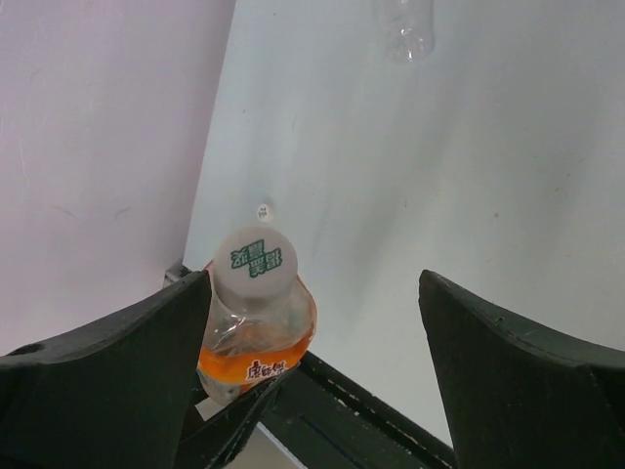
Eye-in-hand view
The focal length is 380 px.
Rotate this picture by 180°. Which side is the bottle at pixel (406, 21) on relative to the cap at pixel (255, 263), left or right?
Left.
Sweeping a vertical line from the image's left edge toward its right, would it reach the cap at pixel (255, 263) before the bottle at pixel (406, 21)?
Yes.
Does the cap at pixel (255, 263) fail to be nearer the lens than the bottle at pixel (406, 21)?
No.
